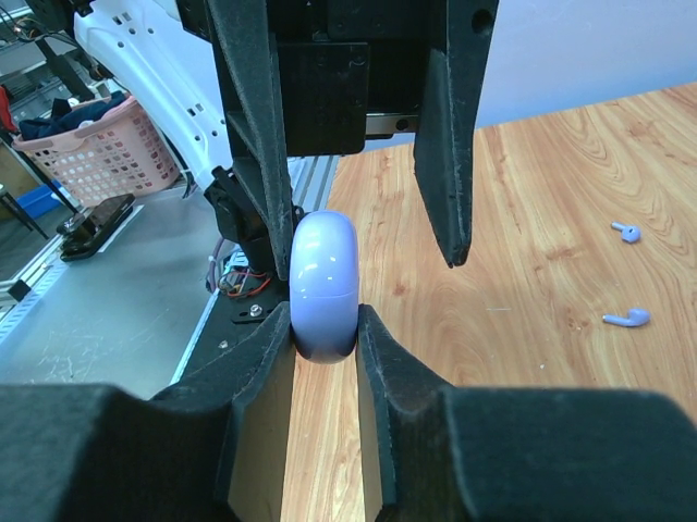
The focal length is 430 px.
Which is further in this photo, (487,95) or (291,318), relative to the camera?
(487,95)

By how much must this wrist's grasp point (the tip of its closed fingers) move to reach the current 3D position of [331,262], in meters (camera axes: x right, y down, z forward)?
(0.003, -0.018, -0.031)

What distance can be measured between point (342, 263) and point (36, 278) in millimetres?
818

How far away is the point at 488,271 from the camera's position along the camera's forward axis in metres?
0.44

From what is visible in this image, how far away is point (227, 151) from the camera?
43.7 cm

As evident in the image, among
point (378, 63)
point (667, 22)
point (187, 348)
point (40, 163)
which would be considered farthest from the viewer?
point (40, 163)

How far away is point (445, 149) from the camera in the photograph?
0.472 feet

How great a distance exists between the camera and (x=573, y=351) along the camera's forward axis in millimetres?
347

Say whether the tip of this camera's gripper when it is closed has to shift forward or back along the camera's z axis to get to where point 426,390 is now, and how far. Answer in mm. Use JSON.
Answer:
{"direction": "back", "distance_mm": 73}

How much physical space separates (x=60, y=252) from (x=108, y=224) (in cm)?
11.1

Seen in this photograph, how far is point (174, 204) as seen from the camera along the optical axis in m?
0.79

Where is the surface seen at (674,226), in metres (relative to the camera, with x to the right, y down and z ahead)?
(0.326, -0.031, 0.415)

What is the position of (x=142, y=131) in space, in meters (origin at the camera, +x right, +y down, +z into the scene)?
(-0.380, -0.238, 0.786)

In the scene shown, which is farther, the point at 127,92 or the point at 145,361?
the point at 127,92

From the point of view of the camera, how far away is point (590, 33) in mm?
605

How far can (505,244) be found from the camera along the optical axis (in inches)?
18.34

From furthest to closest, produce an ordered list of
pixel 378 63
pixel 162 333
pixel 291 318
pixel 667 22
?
1. pixel 667 22
2. pixel 162 333
3. pixel 378 63
4. pixel 291 318

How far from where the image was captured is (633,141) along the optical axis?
0.54m

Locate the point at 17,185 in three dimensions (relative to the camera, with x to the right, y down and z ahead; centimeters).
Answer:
(-229.8, -51.1, 294.2)

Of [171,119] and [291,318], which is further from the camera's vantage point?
[171,119]

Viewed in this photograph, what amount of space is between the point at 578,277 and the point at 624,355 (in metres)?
0.09

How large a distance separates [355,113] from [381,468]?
14.8 cm

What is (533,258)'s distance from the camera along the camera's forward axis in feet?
1.44

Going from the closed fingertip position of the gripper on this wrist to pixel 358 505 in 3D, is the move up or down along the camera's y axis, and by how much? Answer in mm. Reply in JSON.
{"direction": "down", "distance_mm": 160}

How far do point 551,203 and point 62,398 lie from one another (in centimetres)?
53.6

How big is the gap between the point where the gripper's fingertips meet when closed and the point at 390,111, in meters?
0.09

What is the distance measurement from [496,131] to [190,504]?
69.5cm
